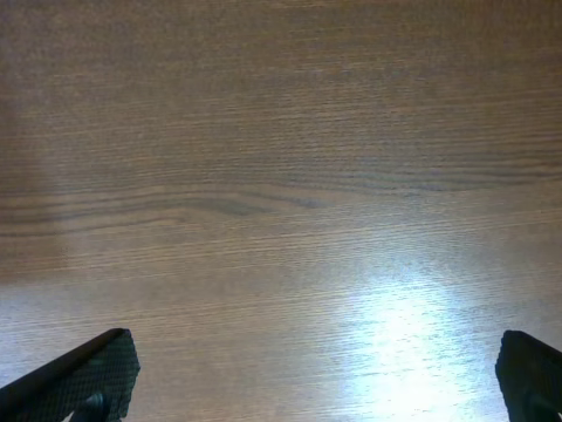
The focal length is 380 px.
Query: What depth would a depth sensor at the camera report for the point at (x=182, y=27)?
(A) 25.0 cm
(B) 11.6 cm
Result: A
Query: What's the distance between the point at (x=177, y=126) and the point at (x=138, y=229)?
(A) 5.1 cm
(B) 19.6 cm
(C) 12.5 cm
(D) 8.0 cm
Result: D
Query: Verify: the point at (x=471, y=382) has smaller depth from the camera than the point at (x=533, y=171).
(A) No
(B) Yes
Result: A
